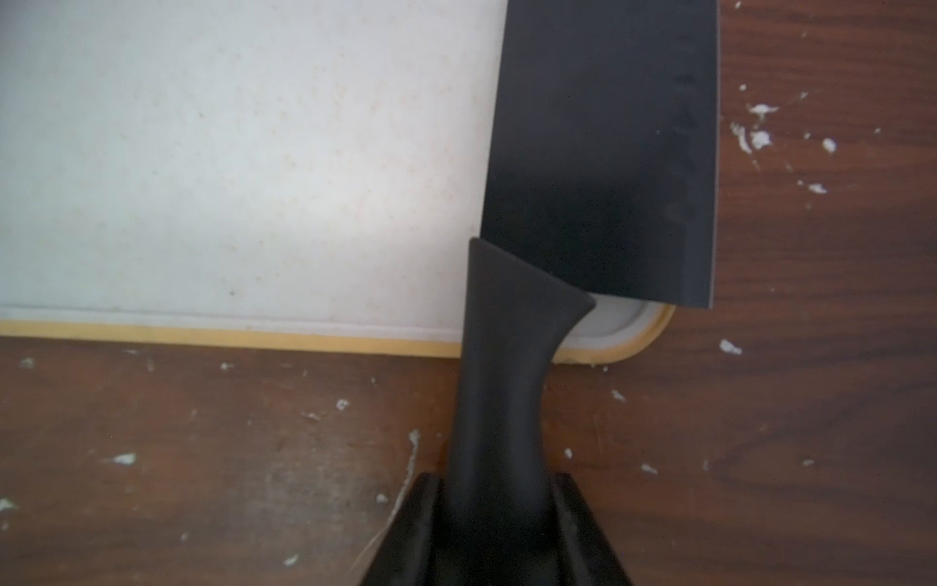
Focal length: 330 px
Would moving the gripper 1.6 in in its pointing direction leave it still before the cutting board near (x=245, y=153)? (yes/no)

yes

State whether the cutting board appears left or right of the gripper.

left

Which direction, up or down in its own view, must the hand go to point right at the cutting board?

up

